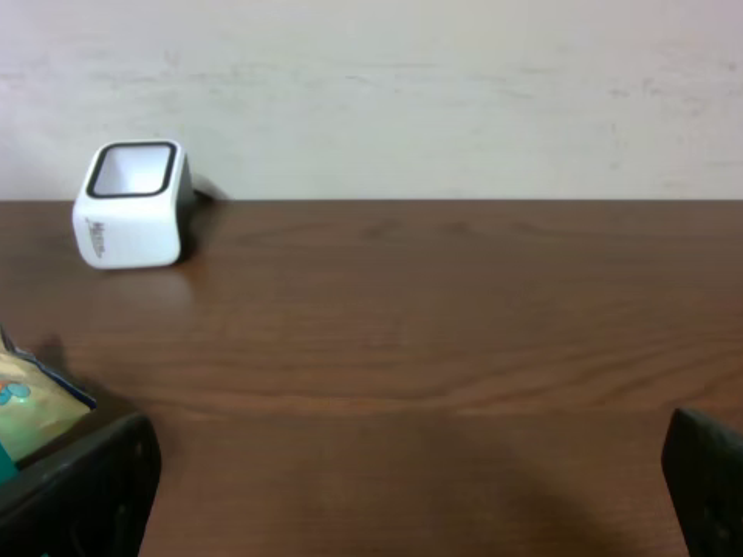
<question>how far do the fingers have to go forward to get to the yellow snack bag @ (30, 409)
Give it in cm.</question>
<answer>Approx. 12.5 centimeters</answer>
<question>To grab the yellow snack bag, do I steer left or right?</question>
<answer>Left</answer>
